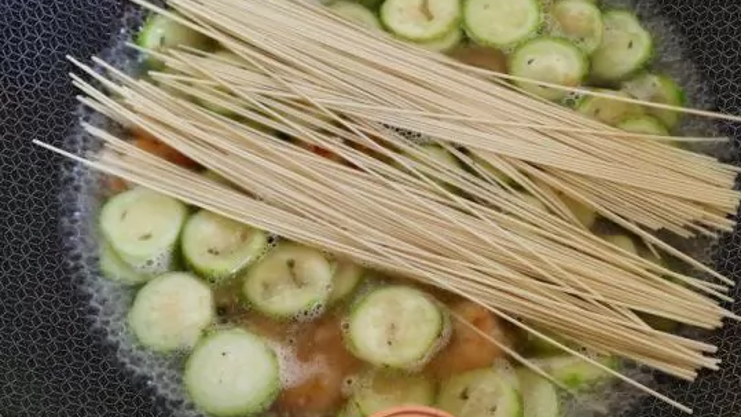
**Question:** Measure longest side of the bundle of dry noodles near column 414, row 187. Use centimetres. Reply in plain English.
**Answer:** I make the bundle of dry noodles near column 414, row 187 about 22.6 cm.

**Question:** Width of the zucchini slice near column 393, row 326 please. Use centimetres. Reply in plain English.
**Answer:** Approximately 3.2 cm.

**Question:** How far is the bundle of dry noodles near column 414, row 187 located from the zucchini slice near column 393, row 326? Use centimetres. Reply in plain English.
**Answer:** About 4.6 cm.

